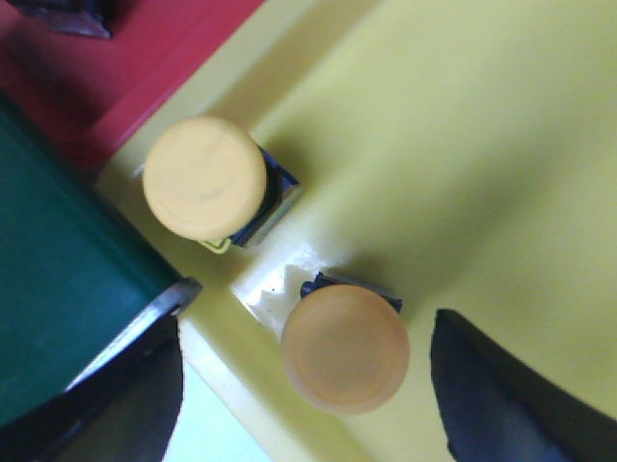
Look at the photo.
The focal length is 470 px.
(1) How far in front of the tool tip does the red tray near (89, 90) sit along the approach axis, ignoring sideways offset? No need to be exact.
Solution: About 14cm along the axis.
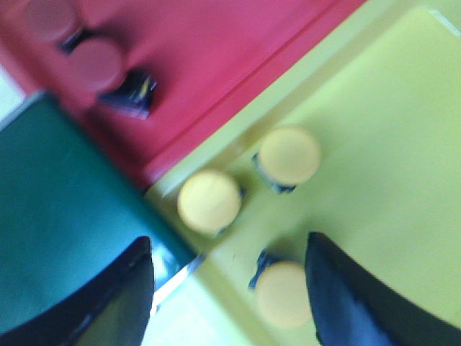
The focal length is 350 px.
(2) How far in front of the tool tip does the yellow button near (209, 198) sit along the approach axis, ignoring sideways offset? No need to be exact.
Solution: About 10cm along the axis.
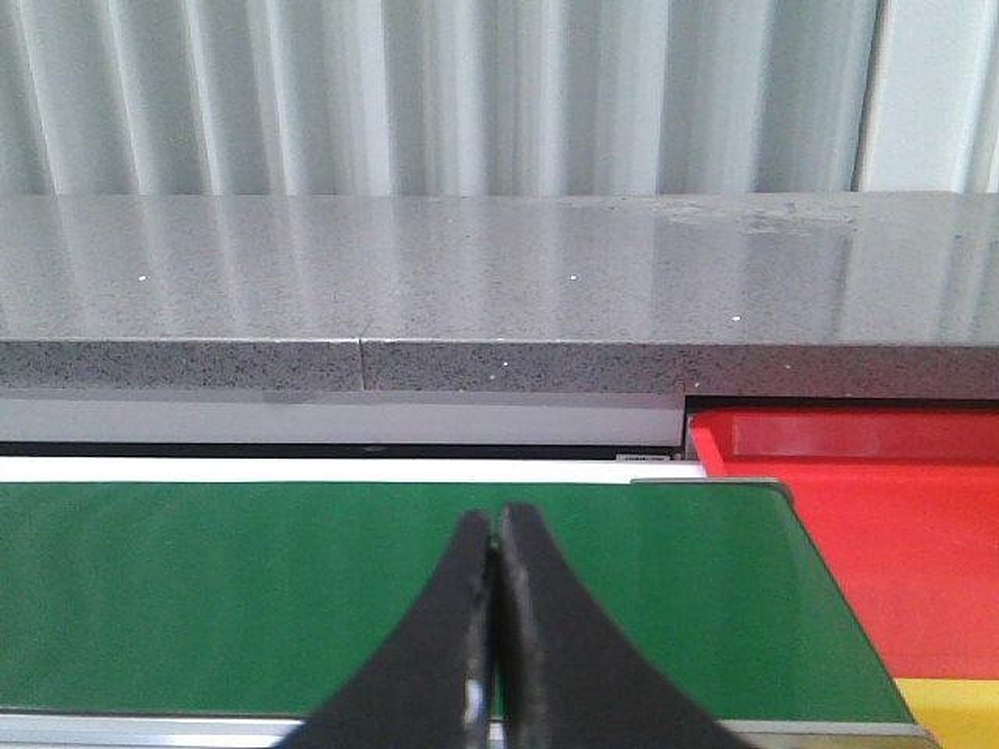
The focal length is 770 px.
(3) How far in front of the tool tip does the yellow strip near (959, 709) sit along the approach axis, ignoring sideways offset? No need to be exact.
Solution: About 14cm along the axis.
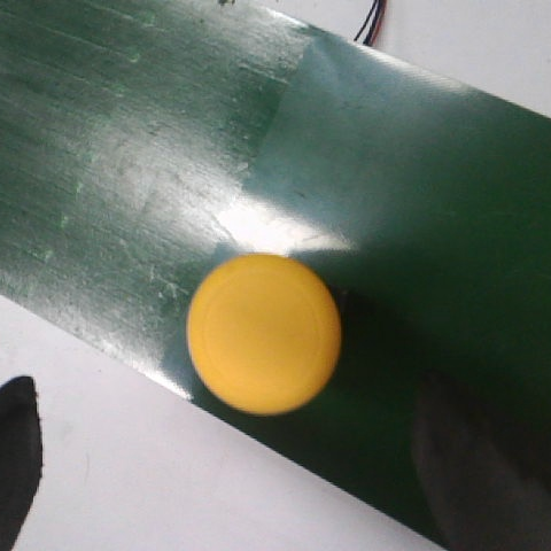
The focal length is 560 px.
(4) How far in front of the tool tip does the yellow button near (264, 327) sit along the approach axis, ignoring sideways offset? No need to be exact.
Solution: About 2cm along the axis.
